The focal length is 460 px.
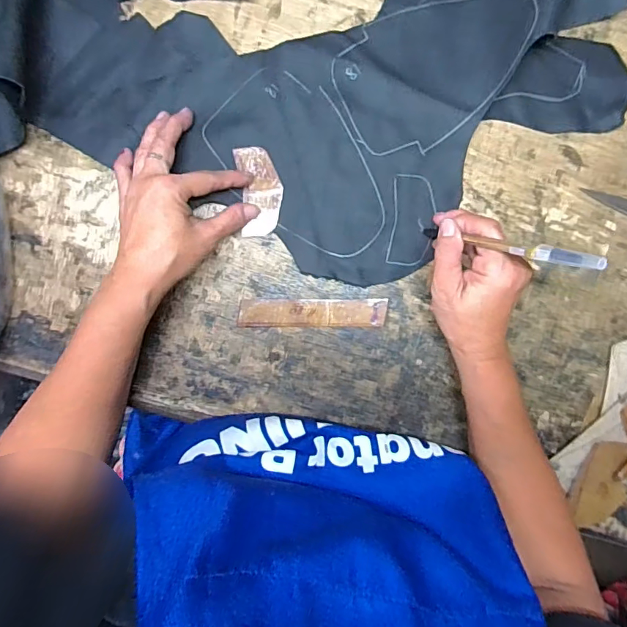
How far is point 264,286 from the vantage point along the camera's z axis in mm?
396

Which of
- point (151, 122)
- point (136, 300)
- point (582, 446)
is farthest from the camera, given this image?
point (582, 446)

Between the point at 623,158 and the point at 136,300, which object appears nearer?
the point at 136,300

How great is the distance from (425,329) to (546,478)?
0.147 m

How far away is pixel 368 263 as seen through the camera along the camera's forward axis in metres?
0.394

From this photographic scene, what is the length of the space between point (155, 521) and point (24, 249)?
268 millimetres

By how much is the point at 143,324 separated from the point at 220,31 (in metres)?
0.247

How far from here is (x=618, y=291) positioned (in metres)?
0.402

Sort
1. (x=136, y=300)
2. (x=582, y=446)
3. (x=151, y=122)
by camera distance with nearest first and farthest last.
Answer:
(x=136, y=300)
(x=151, y=122)
(x=582, y=446)

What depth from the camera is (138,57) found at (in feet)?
1.234

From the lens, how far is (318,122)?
0.382 m

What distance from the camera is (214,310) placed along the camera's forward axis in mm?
398

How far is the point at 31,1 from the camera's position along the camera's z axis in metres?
0.351

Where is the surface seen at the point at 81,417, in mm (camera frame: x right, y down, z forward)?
(-167, 75, 334)

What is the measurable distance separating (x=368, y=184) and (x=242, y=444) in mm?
232

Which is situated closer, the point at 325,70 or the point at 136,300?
the point at 136,300

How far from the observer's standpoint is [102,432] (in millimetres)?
350

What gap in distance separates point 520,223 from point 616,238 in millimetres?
83

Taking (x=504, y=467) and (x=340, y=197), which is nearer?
(x=504, y=467)

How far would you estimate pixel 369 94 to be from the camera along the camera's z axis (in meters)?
0.381

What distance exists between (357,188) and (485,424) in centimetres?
21.6

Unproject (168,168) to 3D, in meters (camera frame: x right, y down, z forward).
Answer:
(-0.112, -0.111, 0.357)

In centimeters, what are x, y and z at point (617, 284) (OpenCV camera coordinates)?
(26.3, -2.5, 40.1)
